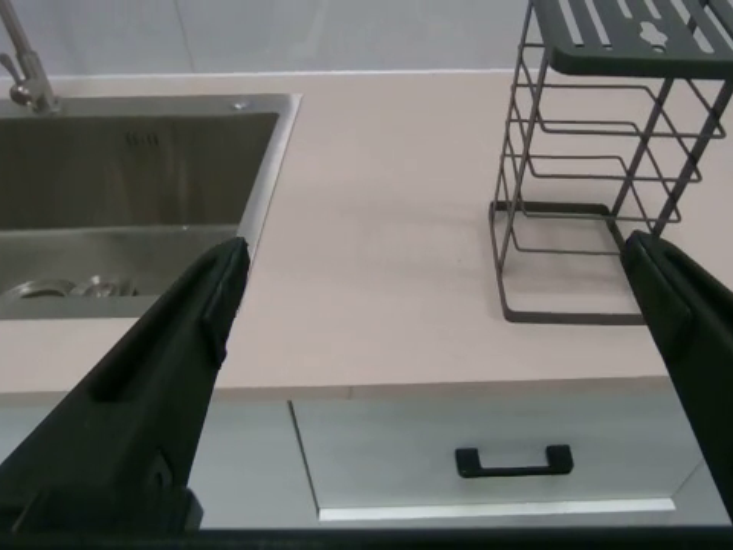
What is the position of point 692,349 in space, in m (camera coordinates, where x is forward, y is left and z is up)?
(0.096, -0.066, -0.015)

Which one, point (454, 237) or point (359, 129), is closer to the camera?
point (454, 237)

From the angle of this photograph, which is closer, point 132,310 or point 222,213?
point 132,310

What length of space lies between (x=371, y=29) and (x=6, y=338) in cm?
59.1

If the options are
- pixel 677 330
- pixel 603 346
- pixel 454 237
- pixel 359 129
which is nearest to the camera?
pixel 677 330

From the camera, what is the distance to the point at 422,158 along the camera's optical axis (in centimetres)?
55.7

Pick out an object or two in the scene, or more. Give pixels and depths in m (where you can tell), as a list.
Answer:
- drawer handle (516, 460): 0.426 m
- rack (622, 153)

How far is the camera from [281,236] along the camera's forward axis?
459 millimetres

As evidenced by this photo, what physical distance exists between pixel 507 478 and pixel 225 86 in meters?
0.628

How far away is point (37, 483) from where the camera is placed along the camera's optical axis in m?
0.067

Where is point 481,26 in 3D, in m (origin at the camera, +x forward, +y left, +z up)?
(0.722, -0.168, 0.362)

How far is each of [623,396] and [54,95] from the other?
749 millimetres

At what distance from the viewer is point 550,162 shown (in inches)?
21.54

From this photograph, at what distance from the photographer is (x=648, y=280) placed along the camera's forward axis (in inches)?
4.42

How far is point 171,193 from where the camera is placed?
0.707 m

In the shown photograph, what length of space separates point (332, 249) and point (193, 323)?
13.59 inches

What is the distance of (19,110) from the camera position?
67.2 centimetres

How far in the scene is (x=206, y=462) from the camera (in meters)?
0.421
